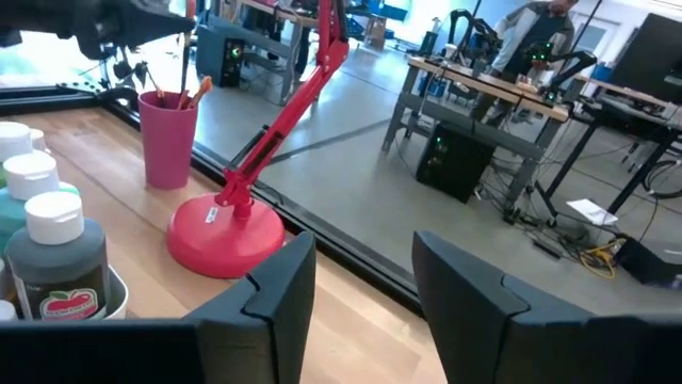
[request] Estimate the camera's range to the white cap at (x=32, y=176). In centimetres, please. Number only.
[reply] 22.7
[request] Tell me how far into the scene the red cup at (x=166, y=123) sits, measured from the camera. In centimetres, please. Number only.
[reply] 46.0
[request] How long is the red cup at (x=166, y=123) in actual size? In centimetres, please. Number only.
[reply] 14.0
